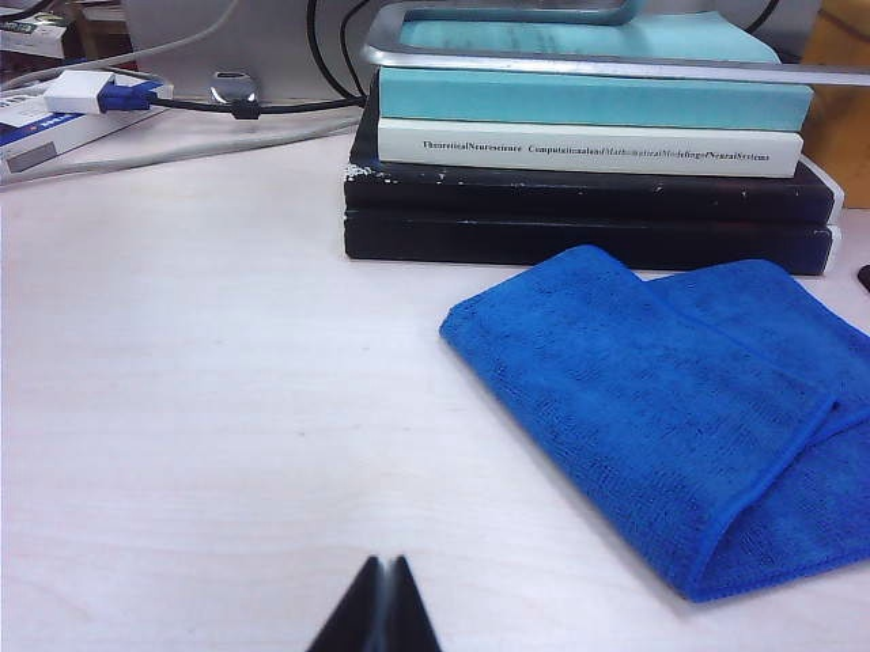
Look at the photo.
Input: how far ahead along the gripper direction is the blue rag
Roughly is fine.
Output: 6 inches
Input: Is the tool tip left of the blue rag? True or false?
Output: True
